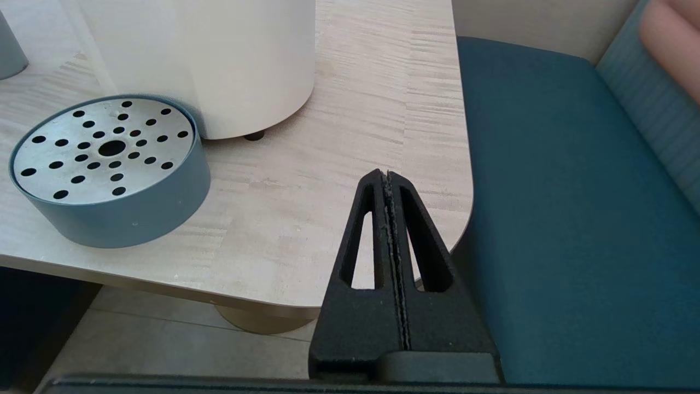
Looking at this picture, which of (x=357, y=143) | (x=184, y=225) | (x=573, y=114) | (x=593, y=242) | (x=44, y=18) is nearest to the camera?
(x=184, y=225)

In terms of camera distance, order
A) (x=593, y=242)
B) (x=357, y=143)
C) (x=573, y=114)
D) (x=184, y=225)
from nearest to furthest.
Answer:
(x=184, y=225), (x=357, y=143), (x=593, y=242), (x=573, y=114)

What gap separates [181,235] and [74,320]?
955mm

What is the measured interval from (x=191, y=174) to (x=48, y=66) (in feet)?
0.885

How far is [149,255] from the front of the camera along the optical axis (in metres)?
0.251

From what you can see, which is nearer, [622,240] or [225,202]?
[225,202]

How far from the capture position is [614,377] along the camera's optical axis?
1.430 ft

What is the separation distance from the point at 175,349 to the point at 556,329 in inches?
35.48

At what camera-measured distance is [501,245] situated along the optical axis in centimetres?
55.3

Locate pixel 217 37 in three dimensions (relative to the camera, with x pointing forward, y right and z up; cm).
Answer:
(25.3, -9.7, 11.7)

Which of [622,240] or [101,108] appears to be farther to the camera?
[622,240]

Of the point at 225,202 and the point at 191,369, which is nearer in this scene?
the point at 225,202

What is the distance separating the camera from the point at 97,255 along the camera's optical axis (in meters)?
0.247

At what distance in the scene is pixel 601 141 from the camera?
29.23 inches

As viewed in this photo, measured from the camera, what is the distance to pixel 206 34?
0.248 m

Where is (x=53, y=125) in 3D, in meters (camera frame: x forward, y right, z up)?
(0.261, -0.223, 0.056)

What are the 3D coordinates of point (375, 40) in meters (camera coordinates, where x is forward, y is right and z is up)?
(0.480, 0.033, 0.218)

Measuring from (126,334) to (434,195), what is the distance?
1.010 m

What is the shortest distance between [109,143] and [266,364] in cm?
81.1

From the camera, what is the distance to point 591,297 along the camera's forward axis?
504mm

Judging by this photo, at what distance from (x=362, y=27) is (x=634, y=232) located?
55.7 centimetres

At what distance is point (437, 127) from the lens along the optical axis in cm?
36.6

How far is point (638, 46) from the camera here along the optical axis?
865 millimetres
